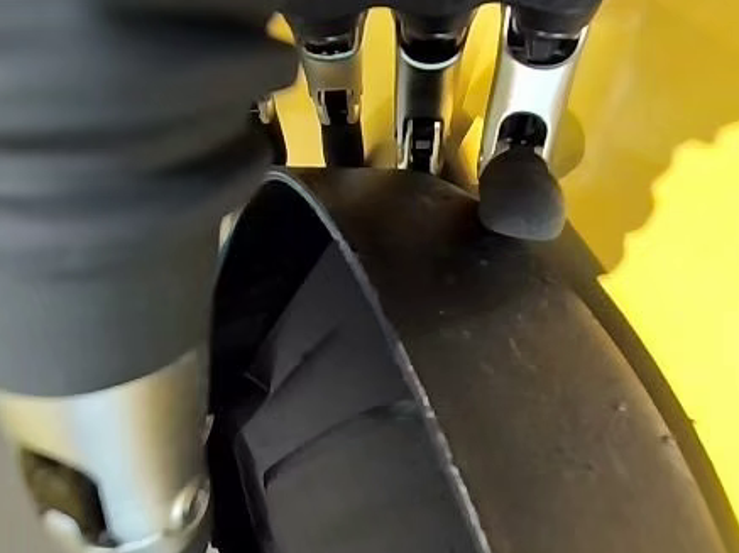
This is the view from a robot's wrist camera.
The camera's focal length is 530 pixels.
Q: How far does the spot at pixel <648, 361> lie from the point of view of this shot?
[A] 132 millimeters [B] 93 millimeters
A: [A] 132 millimeters
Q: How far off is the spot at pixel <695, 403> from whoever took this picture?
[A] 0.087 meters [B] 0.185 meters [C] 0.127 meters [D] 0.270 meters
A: [C] 0.127 meters
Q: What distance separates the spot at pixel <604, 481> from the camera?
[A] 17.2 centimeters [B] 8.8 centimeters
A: [B] 8.8 centimeters
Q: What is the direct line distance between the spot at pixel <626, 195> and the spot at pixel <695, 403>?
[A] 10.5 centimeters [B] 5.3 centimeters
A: [B] 5.3 centimeters
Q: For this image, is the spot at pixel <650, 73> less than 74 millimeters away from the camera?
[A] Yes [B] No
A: [B] No
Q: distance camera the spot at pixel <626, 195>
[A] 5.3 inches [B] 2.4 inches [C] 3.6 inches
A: [A] 5.3 inches
